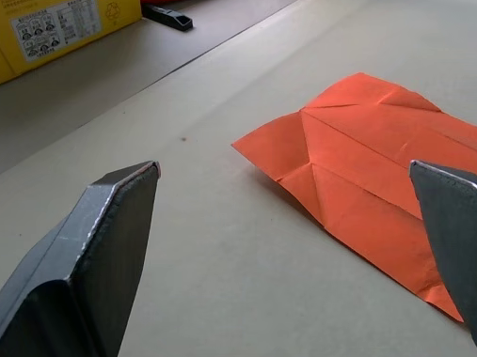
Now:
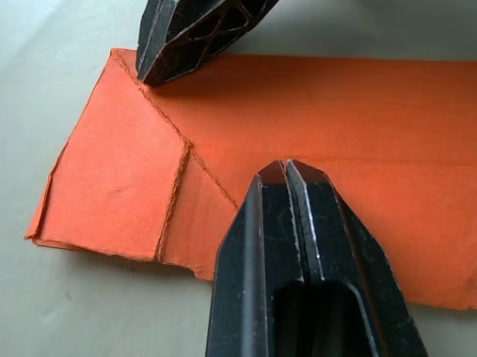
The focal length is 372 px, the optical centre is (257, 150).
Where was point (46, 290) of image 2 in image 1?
[229, 215]
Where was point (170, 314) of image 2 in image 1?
[289, 240]
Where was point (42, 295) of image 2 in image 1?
[226, 217]
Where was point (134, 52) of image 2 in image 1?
[284, 123]
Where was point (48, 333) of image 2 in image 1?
[228, 233]
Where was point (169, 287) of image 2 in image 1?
[290, 230]
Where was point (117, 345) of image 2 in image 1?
[261, 246]
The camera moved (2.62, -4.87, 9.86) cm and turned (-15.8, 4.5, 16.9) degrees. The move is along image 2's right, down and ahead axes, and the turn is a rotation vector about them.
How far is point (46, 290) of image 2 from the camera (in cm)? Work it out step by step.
In image 1: (229, 215)
Lens distortion: small
Corrected for the turn = (229, 215) rotated by (15.8, -4.5, -16.9) degrees = (205, 123)
Parallax in y = 123 - 290 = -167 px
Pixels from centre = 123 - 150 = -27 px
Depth = (focal length * move down - pixels from centre * move ahead) / parallax = (372 * (-4.87) - (-27) * 9.86) / (-167) = (-1811.64 - (-266.22)) / (-167) = -1545.42 / (-167) = 9.3 cm
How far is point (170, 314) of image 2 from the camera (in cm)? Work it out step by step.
In image 1: (289, 240)
Lens distortion: small
Corrected for the turn = (289, 240) rotated by (15.8, -4.5, -16.9) degrees = (269, 128)
Parallax in y = 128 - 314 = -186 px
Pixels from centre = 128 - 150 = -22 px
Depth = (focal length * move down - pixels from centre * move ahead) / parallax = (372 * (-4.87) - (-22) * 9.86) / (-186) = (-1811.64 - (-216.92)) / (-186) = -1594.72 / (-186) = 8.6 cm
